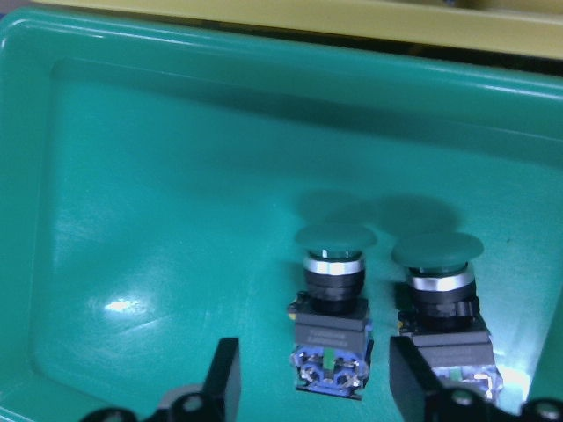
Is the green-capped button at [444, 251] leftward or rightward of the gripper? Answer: Right.
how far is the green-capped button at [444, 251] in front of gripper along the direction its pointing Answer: About 2.0 centimeters.
